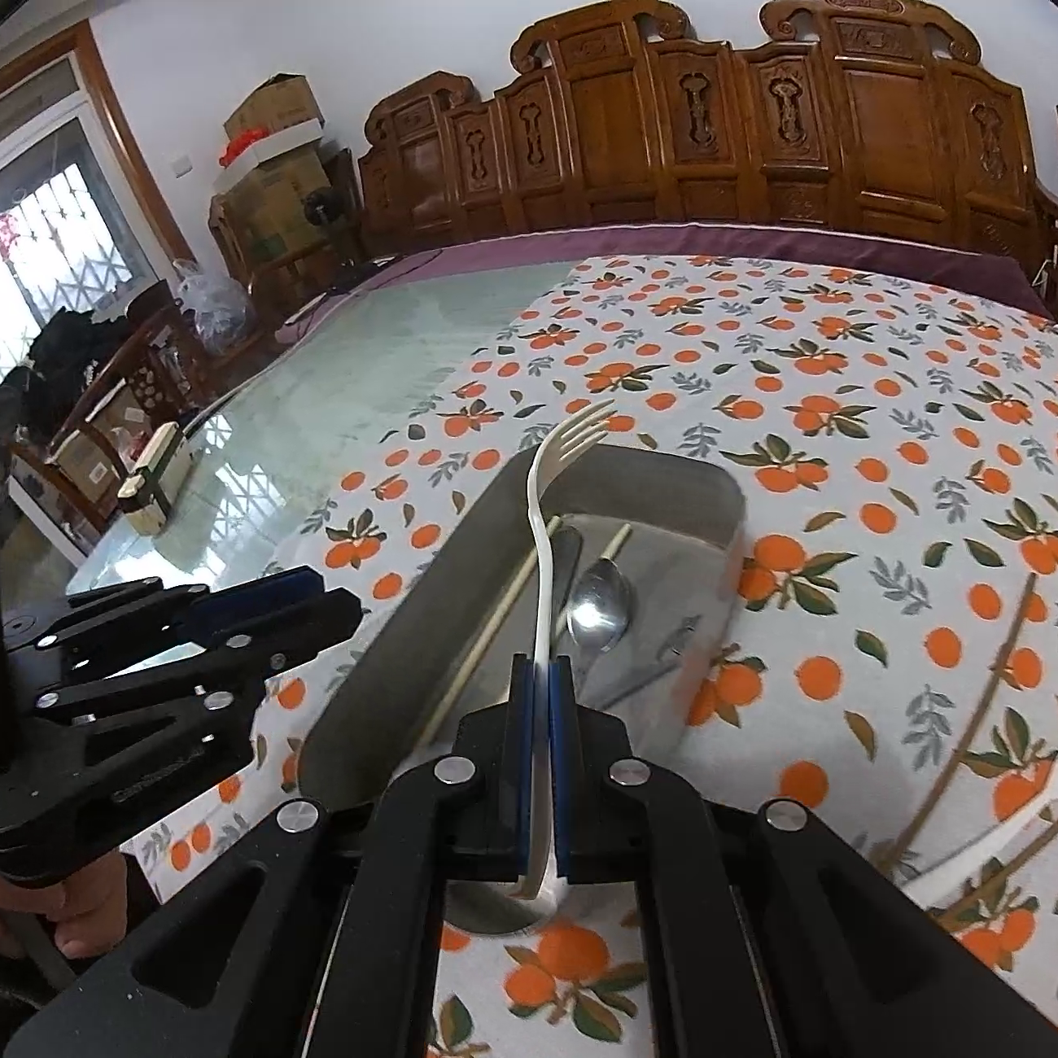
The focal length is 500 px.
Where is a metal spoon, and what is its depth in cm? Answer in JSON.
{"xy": [599, 615], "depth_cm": 22.3}
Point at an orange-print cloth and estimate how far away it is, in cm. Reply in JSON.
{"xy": [920, 446], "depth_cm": 24.7}
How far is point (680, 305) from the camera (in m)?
0.440
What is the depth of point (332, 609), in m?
0.155
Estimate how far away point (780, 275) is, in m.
0.442
